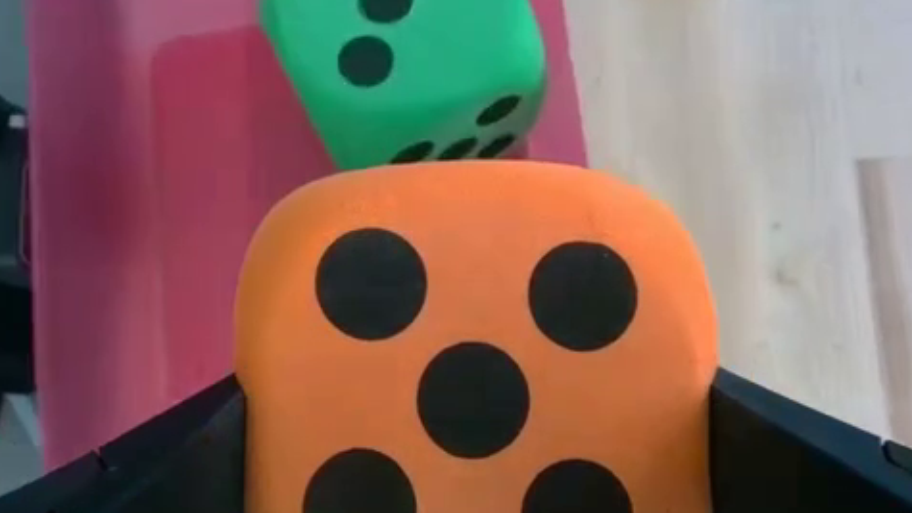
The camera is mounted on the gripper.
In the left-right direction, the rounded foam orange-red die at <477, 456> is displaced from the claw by 0.3 cm to the left.
